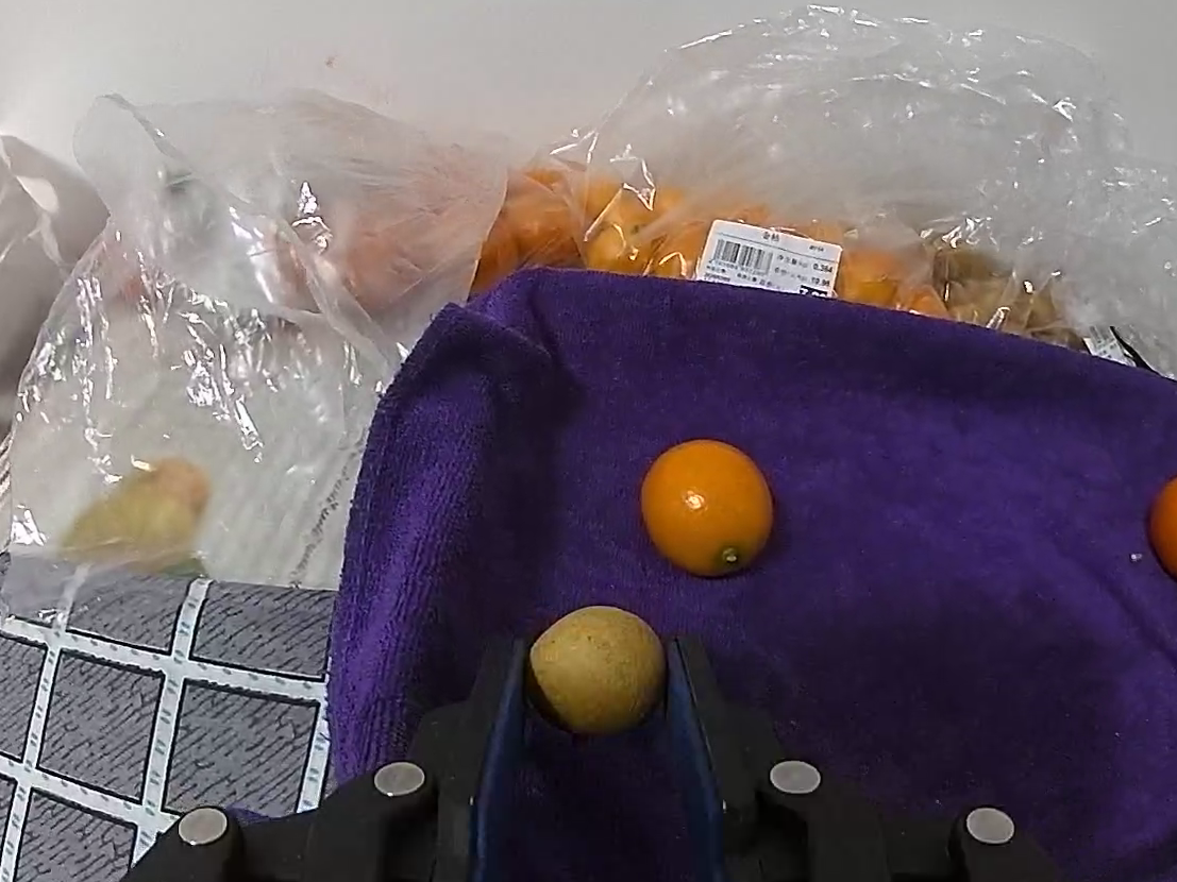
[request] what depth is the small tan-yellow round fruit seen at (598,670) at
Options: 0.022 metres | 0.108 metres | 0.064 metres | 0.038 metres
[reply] 0.108 metres
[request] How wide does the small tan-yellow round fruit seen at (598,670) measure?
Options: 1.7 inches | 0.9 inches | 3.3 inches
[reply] 0.9 inches
